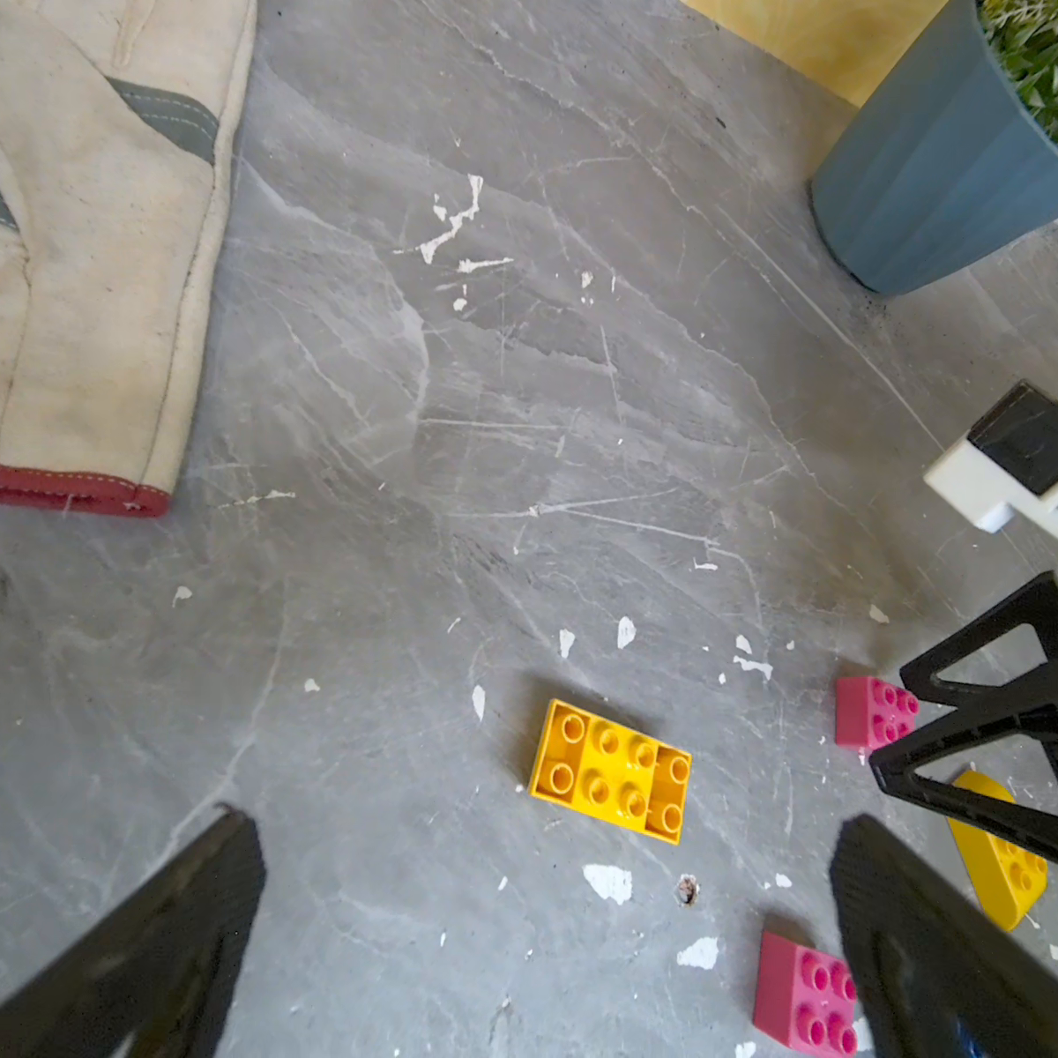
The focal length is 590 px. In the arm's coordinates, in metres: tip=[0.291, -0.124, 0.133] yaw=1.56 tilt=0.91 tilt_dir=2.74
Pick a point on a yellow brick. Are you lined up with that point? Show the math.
Yellow brick: at (607, 769)
Spot straight below the gripper: (379, 792)
Gap right in the image ≈ 0.077 m
Gap up in the image ≈ 0.007 m
Image right, in the arm's axes = (cos(yaw), sin(yaw)) = (cos(1.56), sin(1.56)) = (0.011, 1.000)
Image up, in the arm's axes = (-sin(yaw), cos(yaw)) = (-1.000, 0.011)
Move = gap right × image right + gap up × image up = 0.077 × (0.011, 1.000) + 0.007 × (-1.000, 0.011) = (-0.006, 0.077) m
New position = tip + move = (0.291, -0.124) + (-0.006, 0.077) = (0.285, -0.047) m
Distance to move = √((-0.006)² + 0.077²) = 0.077 m
Lined up (within 0.02 m)? 0.077 ≥ 0.02, so no
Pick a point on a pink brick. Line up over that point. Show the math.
Pink brick: at (877, 707)
Spot straight below the gripper: (379, 792)
Gap right in the image ≈ 0.233 m
Gap up in the image ≈ 0.030 m
Image right, in the arm's axes = (cos(yaw), sin(yaw)) = (cos(1.56), sin(1.56)) = (0.011, 1.000)
Image up, in the arm's axes = (-sin(yaw), cos(yaw)) = (-1.000, 0.011)
Move = gap right × image right + gap up × image up = 0.233 × (0.011, 1.000) + 0.030 × (-1.000, 0.011) = (-0.027, 0.233) m
New position = tip + move = (0.291, -0.124) + (-0.027, 0.233) = (0.264, 0.109) m
Distance to move = √((-0.027)² + 0.233²) = 0.235 m
Already lined up (within 0.02 m)? 0.235 ≥ 0.02, so no
